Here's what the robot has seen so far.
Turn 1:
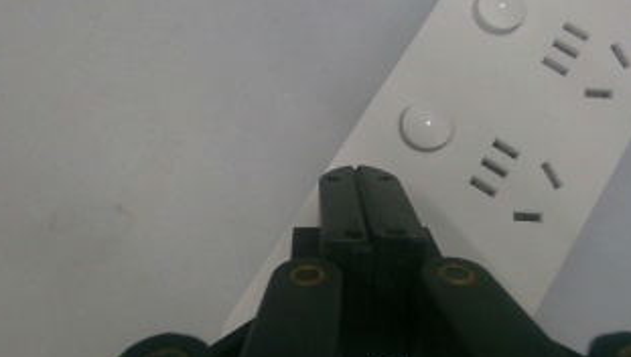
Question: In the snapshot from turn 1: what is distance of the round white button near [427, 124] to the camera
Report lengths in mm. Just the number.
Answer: 123

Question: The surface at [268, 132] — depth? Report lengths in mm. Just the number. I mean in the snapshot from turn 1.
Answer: 157

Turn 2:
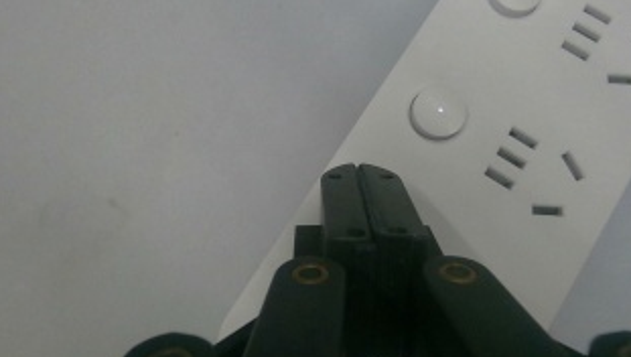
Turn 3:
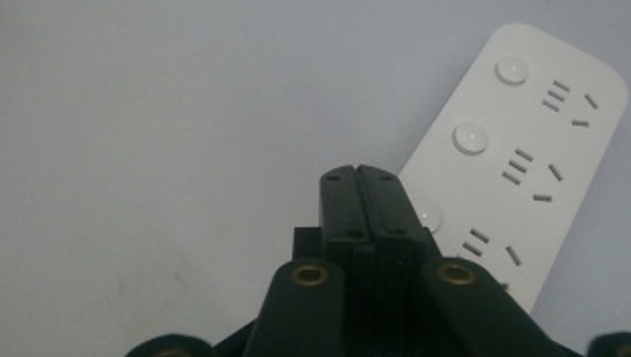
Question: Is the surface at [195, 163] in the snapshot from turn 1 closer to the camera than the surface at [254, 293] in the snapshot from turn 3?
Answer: Yes

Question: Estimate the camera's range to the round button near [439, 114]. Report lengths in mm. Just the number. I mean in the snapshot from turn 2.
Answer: 115

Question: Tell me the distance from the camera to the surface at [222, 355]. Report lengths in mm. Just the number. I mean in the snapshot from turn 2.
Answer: 62

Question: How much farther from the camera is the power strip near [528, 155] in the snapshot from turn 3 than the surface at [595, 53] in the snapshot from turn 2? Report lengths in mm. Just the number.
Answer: 65

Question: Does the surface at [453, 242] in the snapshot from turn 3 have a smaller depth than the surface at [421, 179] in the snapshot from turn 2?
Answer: No

